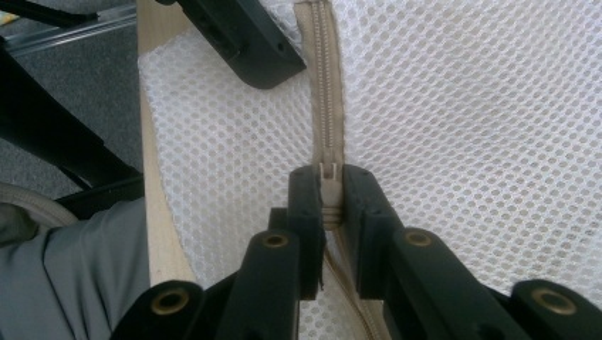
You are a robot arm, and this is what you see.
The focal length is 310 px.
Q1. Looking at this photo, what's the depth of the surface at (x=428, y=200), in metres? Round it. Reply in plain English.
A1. The estimated depth of the surface at (x=428, y=200) from the camera is 0.11 metres.

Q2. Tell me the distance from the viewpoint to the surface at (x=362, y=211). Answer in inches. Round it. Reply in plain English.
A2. The surface at (x=362, y=211) has a depth from the camera of 3 inches.

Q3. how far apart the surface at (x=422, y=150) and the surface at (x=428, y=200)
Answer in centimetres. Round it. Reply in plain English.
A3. As the crow flies, the surface at (x=422, y=150) to the surface at (x=428, y=200) is 2 centimetres.

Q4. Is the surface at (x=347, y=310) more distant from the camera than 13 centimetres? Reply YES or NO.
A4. NO.

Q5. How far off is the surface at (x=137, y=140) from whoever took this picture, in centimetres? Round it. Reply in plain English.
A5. The surface at (x=137, y=140) has a depth from the camera of 87 centimetres.

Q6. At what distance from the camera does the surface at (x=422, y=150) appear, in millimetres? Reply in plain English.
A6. Measured from the camera, the surface at (x=422, y=150) is 109 millimetres away.

